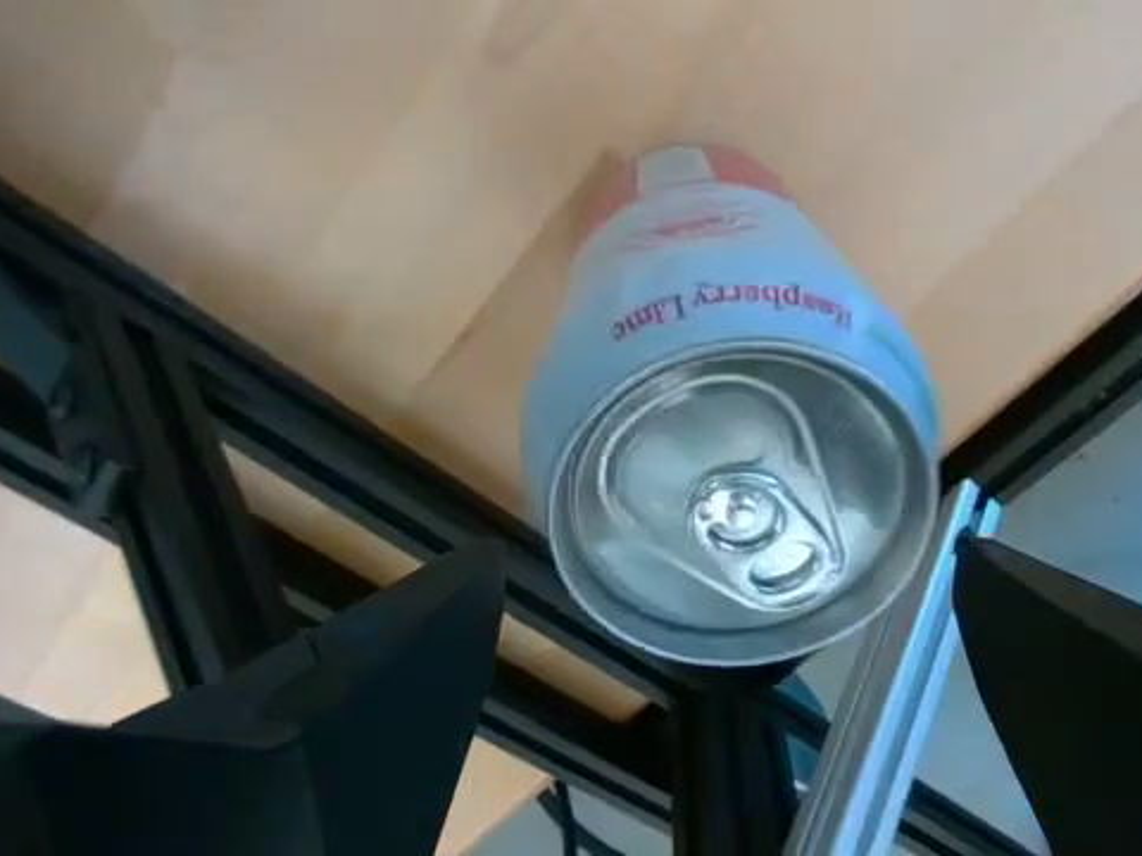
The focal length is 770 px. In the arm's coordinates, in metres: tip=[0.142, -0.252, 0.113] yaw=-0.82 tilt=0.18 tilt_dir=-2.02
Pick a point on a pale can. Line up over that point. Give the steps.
Pale can: at (729, 429)
Going straight down, the gripper lands at: (713, 527)
Gap right in the image ≈ 0.003 m
Gap up in the image ≈ 0.015 m
Image right, in the arm's axes = (cos(yaw), sin(yaw)) = (cos(-0.82), sin(-0.82)) = (0.682, -0.731)
Image up, in the arm's axes = (-sin(yaw), cos(yaw)) = (0.731, 0.682)
Move = gap right × image right + gap up × image up = 0.003 × (0.682, -0.731) + 0.015 × (0.731, 0.682) = (0.013, 0.008) m
New position = tip + move = (0.142, -0.252) + (0.013, 0.008) = (0.155, -0.244) m
Length of the move = √(0.013² + 0.008²) = 0.015 m
Lined up already (within 0.02 m)? 0.015 < 0.02, so yes
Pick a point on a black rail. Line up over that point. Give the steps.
Black rail: at (170, 476)
Going straight down, the gripper lands at: (713, 527)
Gap right in the image ≈ -0.119 m
Gap up in the image ≈ -0.025 m, ignoring height (the point only appears above the landing spot because of the viewpoint)
Image right, in the arm's axes = (cos(yaw), sin(yaw)) = (cos(-0.82), sin(-0.82)) = (0.682, -0.731)
Image up, in the arm's axes = (-sin(yaw), cos(yaw)) = (0.731, 0.682)
Move = gap right × image right + gap up × image up = -0.119 × (0.682, -0.731) + (-0.025) × (0.731, 0.682) = (-0.099, 0.070) m
New position = tip + move = (0.142, -0.252) + (-0.099, 0.070) = (0.043, -0.182) m
Length of the move = √((-0.099)² + 0.070²) = 0.121 m
Lined up already (within 0.02 m)? 0.121 ≥ 0.02, so no
